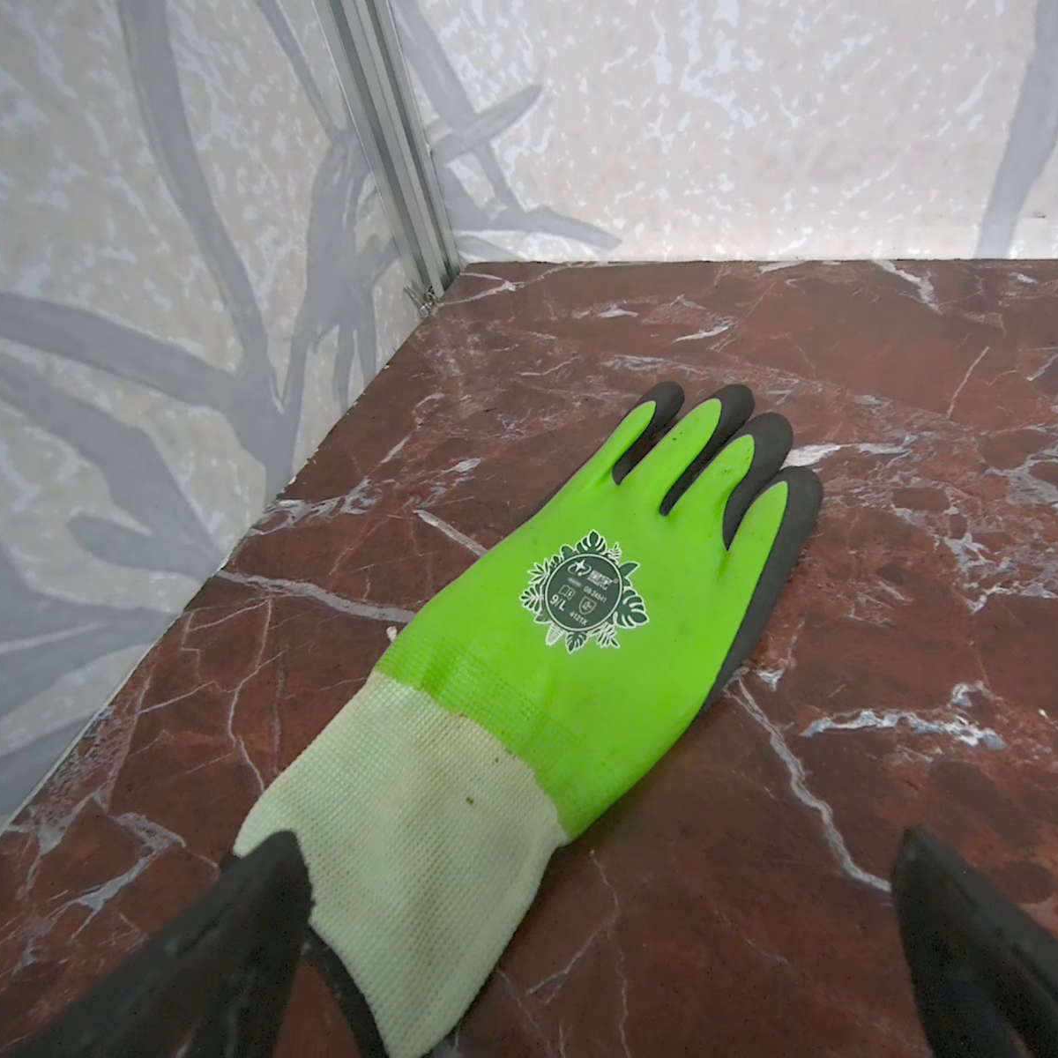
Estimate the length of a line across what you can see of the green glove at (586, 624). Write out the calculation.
Physical size ≈ 21.2 cm
Edges: (329, 945), (749, 422)
Apparent size = √((749 - 329)² + (945 - 422)²) = 671 px
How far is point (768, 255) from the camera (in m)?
0.412
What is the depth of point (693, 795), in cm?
17.4
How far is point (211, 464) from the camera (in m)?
0.319
